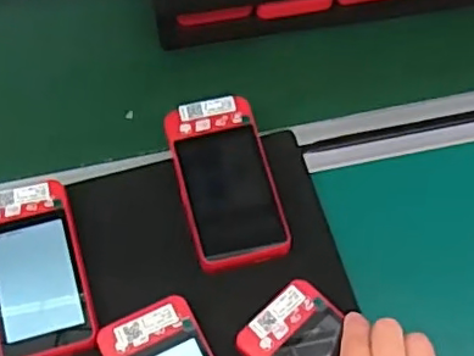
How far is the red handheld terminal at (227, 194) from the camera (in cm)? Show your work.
Edges: (203, 100), (246, 264)
Actual size ≈ 11.9 cm
Size in pixels = √((246 - 203)² + (264 - 100)²) = 170 px
Focal length ≈ 710 px
Distance = focal length · actual size / size in pixels = 710 · 11.9 / 170 = 49.7 cm
